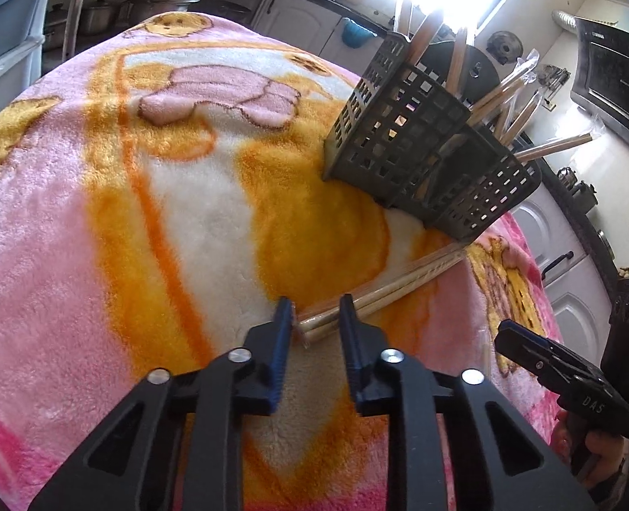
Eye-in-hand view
How long would a straight line from pixel x=434, y=176 to pixel x=456, y=351 be?
A: 10.4 inches B: 5.3 inches
B: 5.3 inches
How long would a straight line from pixel x=183, y=100 to pixel x=322, y=415 be?
A: 8.8 inches B: 21.0 inches C: 13.6 inches
A: 8.8 inches
How long would a straight line from pixel x=465, y=152 to pixel x=254, y=319 be?
A: 2.6 inches B: 4.3 inches C: 7.3 inches D: 12.2 inches
C: 7.3 inches
What's the distance to pixel x=183, y=100 from the camera position?
A: 3.1 inches B: 1.5 inches C: 6.4 inches D: 13.2 inches
C: 6.4 inches
What is the depth value of pixel x=254, y=319?
A: 4.4 inches B: 2.7 inches
A: 4.4 inches
Estimate the distance between the camera and pixel x=434, y=176.
A: 7.6 inches B: 3.6 inches
A: 7.6 inches
Need depth of pixel x=465, y=152 from the camera.
A: 6.6 inches B: 11.8 inches
A: 6.6 inches
